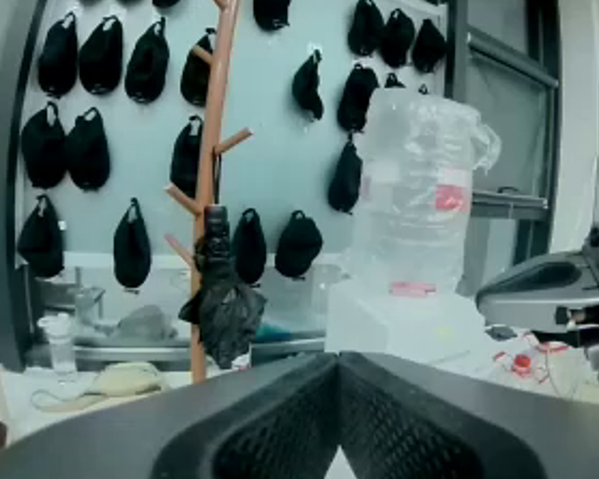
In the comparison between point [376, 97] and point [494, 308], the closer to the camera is point [494, 308].
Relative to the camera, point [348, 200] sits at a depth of 1235 mm.
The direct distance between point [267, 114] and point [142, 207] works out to 548 mm.
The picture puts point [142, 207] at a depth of 1076 mm.
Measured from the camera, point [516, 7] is 1469 mm away.
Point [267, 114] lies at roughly 1133 mm from the camera.
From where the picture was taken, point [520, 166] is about 1534 mm away.
